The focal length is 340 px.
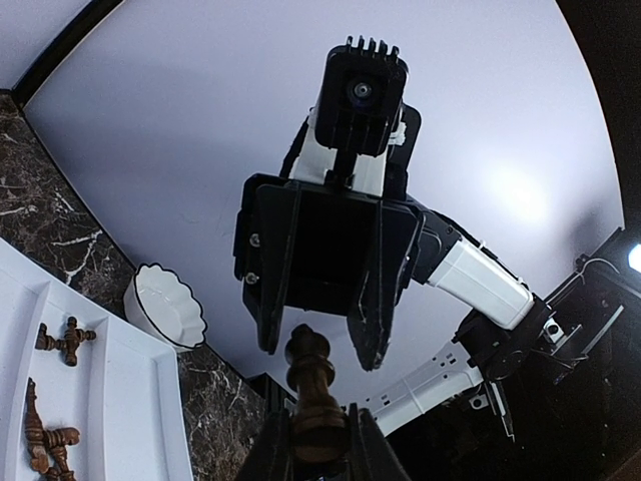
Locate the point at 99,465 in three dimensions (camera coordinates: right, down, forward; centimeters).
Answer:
(-18.4, 19.3, 21.4)

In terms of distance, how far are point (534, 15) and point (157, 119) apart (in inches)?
28.97

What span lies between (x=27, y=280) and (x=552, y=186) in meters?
0.876

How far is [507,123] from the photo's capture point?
54.7 cm

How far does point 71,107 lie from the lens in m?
0.471

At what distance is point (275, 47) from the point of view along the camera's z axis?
1.585ft

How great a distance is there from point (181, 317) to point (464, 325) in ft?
1.367

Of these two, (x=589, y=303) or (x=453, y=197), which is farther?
(x=589, y=303)

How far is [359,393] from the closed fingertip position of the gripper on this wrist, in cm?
70.0

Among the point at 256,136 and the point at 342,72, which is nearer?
the point at 342,72

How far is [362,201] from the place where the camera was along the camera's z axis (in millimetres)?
170

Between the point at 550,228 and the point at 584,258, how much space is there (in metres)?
0.152

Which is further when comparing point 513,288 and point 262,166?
point 262,166

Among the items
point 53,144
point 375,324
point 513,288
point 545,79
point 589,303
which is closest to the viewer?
point 375,324

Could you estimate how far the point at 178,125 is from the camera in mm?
506

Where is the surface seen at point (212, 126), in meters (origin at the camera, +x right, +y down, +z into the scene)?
(-0.158, -0.184, 0.513)

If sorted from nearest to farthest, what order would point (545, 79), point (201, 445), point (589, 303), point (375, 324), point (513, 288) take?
point (375, 324), point (513, 288), point (201, 445), point (545, 79), point (589, 303)

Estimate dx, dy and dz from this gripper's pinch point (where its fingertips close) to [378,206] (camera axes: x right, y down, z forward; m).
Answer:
(0.031, -0.072, 0.078)

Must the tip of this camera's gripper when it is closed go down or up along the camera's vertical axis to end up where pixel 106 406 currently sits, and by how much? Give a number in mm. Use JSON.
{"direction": "down", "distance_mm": 116}

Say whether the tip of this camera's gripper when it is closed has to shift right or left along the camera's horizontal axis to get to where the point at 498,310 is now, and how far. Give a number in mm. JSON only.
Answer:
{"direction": "right", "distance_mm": 203}

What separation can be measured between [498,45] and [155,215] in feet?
2.261

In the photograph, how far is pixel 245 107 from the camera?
1.671ft

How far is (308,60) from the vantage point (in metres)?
0.494

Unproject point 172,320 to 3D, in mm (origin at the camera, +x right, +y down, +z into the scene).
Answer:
(-213, 120, 490)

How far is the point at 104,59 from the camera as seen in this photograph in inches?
17.91

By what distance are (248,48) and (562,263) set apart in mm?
790

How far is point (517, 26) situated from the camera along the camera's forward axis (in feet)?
1.591
